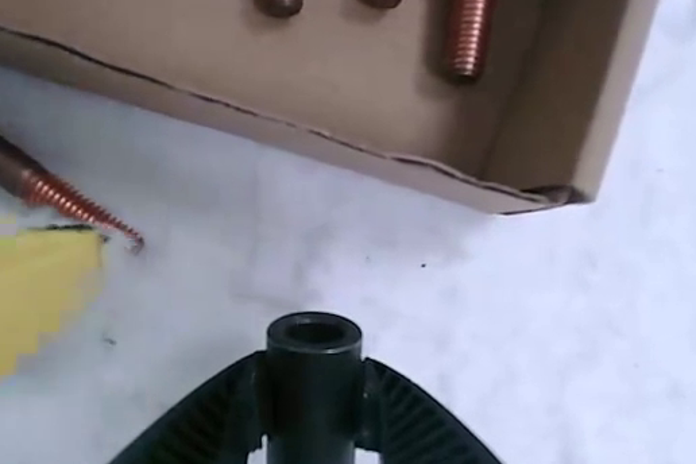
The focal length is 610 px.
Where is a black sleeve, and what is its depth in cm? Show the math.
Location: (313, 422)
Edge pixels: (269, 409), (362, 409)
Size in the image = 362 - 269 = 93 px
Actual size ≈ 1.9 cm
Distance = focal length * actual size / size in the image = 610 * 1.9 / 93 = 12.5 cm
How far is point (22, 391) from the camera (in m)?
0.149
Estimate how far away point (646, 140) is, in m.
0.156
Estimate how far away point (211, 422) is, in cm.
11.1
